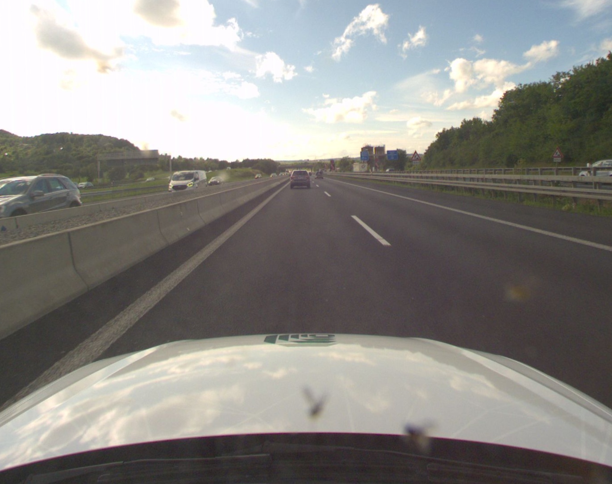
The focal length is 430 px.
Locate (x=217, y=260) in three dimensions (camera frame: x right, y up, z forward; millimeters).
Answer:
(-1565, -294, 7716)

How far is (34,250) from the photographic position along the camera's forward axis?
4.95m

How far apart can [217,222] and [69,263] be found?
7838mm

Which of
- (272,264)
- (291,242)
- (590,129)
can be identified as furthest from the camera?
(590,129)

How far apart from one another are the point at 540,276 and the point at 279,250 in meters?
4.42

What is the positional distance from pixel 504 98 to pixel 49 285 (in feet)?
271

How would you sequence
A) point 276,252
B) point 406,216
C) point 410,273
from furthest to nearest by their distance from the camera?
point 406,216, point 276,252, point 410,273

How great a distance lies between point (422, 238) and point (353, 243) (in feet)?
5.39

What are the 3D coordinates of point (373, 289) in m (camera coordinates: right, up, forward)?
(0.86, -0.57, 5.72)

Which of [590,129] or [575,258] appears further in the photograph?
[590,129]

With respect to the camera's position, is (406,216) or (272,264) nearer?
(272,264)

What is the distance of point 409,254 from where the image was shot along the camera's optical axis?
7966 millimetres

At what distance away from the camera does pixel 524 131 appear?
58549 millimetres

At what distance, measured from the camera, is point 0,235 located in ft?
23.0

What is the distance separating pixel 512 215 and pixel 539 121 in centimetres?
5215

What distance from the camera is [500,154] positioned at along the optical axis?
68.5 m

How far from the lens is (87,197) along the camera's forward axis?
601 inches

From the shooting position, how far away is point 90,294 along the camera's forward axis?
566 cm

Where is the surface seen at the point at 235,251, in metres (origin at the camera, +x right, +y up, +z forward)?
(-1.39, -0.16, 8.49)

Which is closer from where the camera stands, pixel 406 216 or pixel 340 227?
pixel 340 227

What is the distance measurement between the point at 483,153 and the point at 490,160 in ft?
9.13

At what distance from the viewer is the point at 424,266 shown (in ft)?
23.0

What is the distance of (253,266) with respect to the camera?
716 cm
